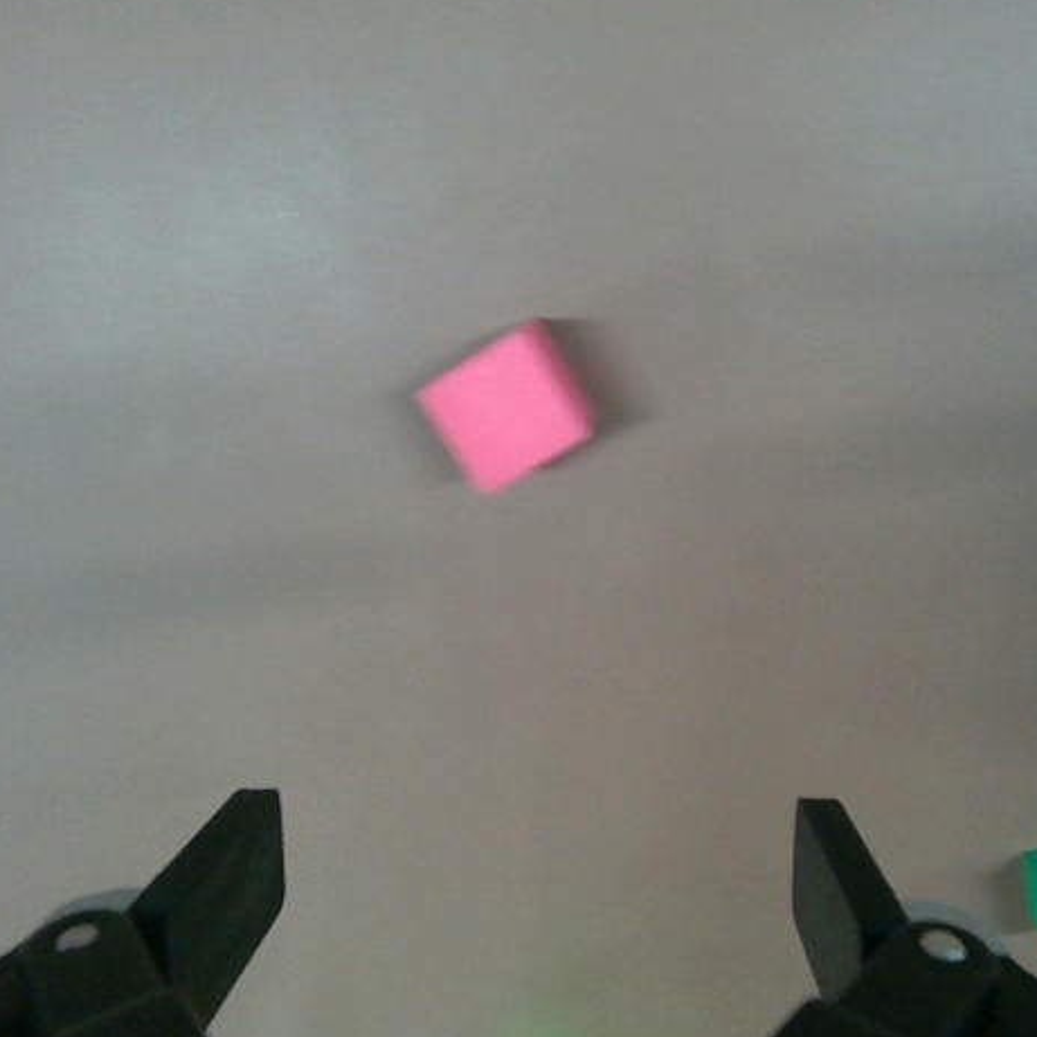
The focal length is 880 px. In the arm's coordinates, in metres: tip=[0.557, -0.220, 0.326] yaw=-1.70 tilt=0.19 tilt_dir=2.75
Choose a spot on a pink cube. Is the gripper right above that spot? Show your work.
Pink cube: pixel (509, 410)
Spot straight below the gripper: (603, 468)
Error right in the picture ≈ -0.042 m
Error up in the picture ≈ 0.042 m
Picture right, in the arm's axes = (cos(yaw), sin(yaw)) = (cos(-1.70), sin(-1.70)) = (-0.129, -0.992)
Picture up, in the arm's axes = (-sin(yaw), cos(yaw)) = (0.992, -0.129)
Move = error right × picture right + error up × picture up = -0.042 × (-0.129, -0.992) + 0.042 × (0.992, -0.129) = (0.047, 0.036) m
New position = tip + move = (0.557, -0.220) + (0.047, 0.036) = (0.604, -0.184) m
Distance to move = √(0.047² + 0.036²) = 0.059 m
Lined up (within 0.02 m)? 0.059 ≥ 0.02, so no
